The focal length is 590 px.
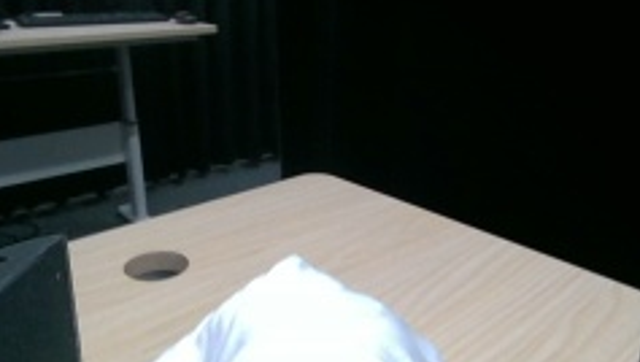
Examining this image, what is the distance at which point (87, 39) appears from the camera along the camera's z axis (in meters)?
1.565

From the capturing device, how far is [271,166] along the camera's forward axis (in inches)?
110.49

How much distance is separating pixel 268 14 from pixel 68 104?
97.7 centimetres

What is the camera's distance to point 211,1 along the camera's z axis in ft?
7.970

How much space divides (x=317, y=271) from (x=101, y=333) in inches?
6.31

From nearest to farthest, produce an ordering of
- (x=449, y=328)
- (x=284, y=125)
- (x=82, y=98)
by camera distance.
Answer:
(x=449, y=328) → (x=284, y=125) → (x=82, y=98)

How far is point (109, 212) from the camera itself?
2.249 meters

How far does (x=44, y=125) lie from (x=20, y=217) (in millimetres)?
402

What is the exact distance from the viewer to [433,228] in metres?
0.527

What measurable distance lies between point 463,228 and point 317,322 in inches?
12.37

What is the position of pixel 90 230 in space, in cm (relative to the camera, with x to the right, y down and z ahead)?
(-83.5, 18.3, 209.3)

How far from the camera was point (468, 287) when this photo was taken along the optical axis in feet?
1.413

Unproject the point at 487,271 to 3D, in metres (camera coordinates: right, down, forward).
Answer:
(0.130, 0.071, 0.455)

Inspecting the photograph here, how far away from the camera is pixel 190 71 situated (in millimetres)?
2457

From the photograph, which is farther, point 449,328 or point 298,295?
point 449,328

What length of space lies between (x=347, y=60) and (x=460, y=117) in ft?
1.132

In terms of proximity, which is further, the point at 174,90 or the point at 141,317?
the point at 174,90

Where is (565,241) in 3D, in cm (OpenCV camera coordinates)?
(55.2, 13.8, 132.2)

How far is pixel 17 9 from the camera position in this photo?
1.856m

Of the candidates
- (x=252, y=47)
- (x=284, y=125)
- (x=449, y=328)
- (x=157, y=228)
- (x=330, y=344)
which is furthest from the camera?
(x=252, y=47)

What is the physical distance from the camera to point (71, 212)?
7.363 ft

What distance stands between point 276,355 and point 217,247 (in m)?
0.267

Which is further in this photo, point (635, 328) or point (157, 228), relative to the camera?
point (157, 228)
